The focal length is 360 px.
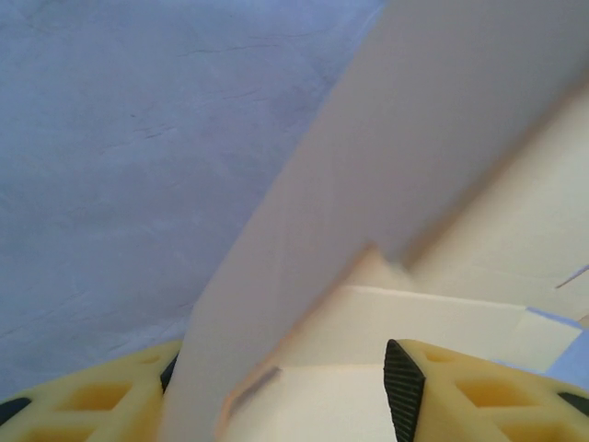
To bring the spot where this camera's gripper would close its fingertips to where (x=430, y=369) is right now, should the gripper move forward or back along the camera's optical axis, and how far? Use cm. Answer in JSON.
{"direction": "back", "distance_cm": 2.2}

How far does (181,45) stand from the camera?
0.669 ft

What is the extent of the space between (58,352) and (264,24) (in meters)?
0.224

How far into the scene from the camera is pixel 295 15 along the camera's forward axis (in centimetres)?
26.3

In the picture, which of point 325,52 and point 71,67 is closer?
point 71,67

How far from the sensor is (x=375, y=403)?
0.594ft

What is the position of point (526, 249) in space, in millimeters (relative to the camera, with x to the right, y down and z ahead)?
(113, 13, 170)

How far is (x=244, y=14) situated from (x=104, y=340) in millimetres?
211

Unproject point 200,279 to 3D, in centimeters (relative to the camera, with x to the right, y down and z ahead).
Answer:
(-4.2, 2.7, 16.9)

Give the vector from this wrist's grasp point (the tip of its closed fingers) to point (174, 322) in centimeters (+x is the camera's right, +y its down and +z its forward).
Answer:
(-5.1, 0.9, 6.5)

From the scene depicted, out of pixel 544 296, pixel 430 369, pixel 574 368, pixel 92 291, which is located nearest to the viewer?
pixel 430 369

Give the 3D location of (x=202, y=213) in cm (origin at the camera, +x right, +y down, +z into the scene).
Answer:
(-4.3, -0.5, 18.0)

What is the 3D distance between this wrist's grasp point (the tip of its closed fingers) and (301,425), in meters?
0.096

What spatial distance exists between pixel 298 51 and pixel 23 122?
0.174 metres

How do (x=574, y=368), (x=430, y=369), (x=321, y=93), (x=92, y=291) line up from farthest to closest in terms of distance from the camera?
(x=574, y=368), (x=321, y=93), (x=92, y=291), (x=430, y=369)

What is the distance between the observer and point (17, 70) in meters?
0.156

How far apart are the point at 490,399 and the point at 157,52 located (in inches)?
8.24

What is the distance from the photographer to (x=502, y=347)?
205 millimetres

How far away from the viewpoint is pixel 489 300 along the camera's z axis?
0.181 metres

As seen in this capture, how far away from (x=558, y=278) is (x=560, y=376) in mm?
166

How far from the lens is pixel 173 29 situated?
0.205m

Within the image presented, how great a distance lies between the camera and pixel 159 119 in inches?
7.22

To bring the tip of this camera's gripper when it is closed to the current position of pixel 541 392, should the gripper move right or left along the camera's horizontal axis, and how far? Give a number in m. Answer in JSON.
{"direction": "right", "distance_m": 0.043}

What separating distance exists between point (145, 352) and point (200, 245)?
95mm

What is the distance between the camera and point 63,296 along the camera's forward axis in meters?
0.140

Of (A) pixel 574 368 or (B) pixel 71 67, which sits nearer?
(B) pixel 71 67

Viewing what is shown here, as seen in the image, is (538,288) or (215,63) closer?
(538,288)
